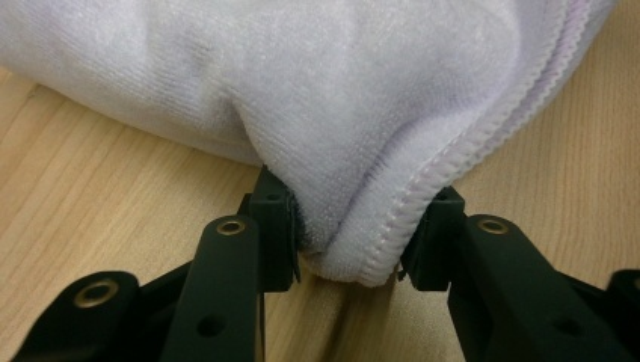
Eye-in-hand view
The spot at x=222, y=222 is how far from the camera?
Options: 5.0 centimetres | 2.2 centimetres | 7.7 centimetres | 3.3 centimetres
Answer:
7.7 centimetres
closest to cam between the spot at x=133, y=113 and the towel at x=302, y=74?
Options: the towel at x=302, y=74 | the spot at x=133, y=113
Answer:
the towel at x=302, y=74
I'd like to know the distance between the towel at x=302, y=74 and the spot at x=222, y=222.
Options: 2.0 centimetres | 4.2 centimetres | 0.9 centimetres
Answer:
4.2 centimetres
